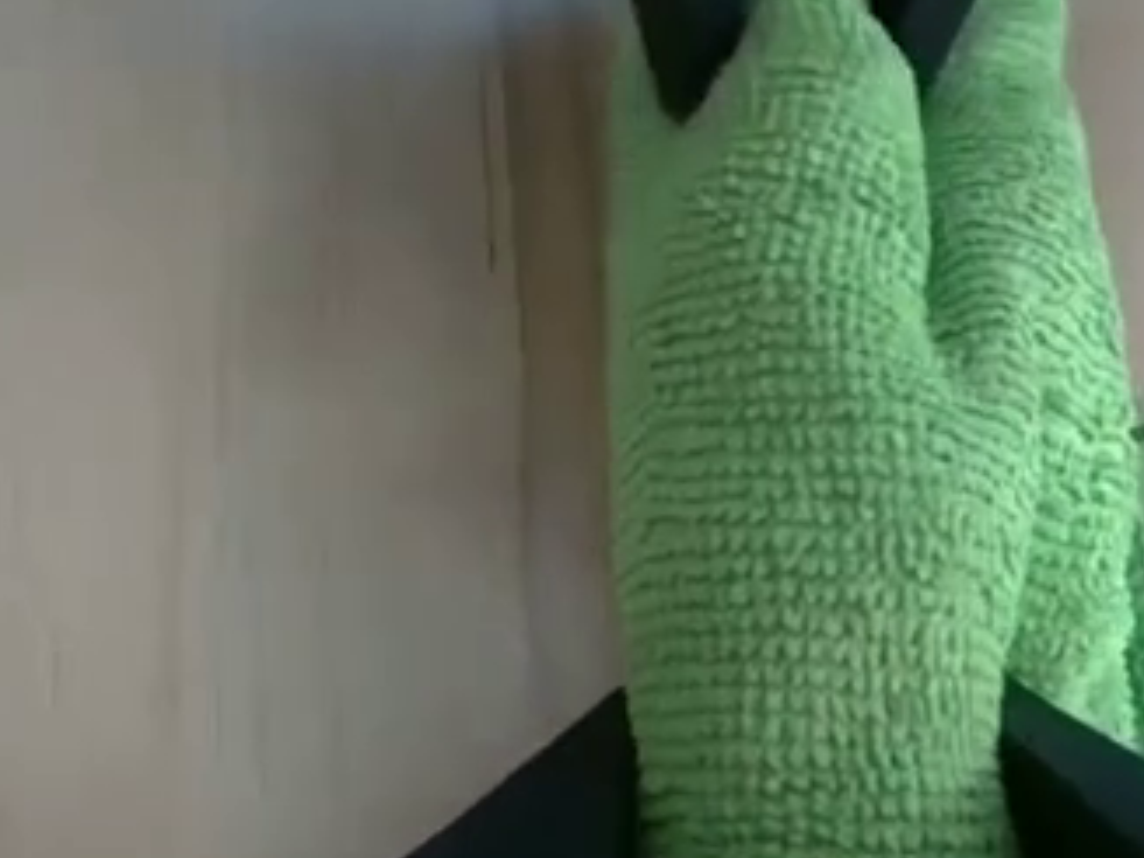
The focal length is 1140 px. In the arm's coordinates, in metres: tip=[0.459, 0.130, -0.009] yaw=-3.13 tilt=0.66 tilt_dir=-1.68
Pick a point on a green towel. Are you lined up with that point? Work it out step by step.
Green towel: at (879, 548)
Spot straight below the gripper: (815, 730)
Offset right in the picture ≈ -0.001 m
Offset up in the picture ≈ 0.009 m
Picture right, in the arm's axes = (cos(yaw), sin(yaw)) = (cos(-3.13), sin(-3.13)) = (-1.000, -0.012)
Picture up, in the arm's axes = (-sin(yaw), cos(yaw)) = (0.012, -1.000)
Move = offset right × picture right + offset up × picture up = -0.001 × (-1.000, -0.012) + 0.009 × (0.012, -1.000) = (0.001, -0.009) m
New position = tip + move = (0.459, 0.130) + (0.001, -0.009) = (0.460, 0.121) m
Distance to move = √(0.001² + (-0.009)²) = 0.009 m
Lined up (within 0.02 m)? 0.009 < 0.02, so yes
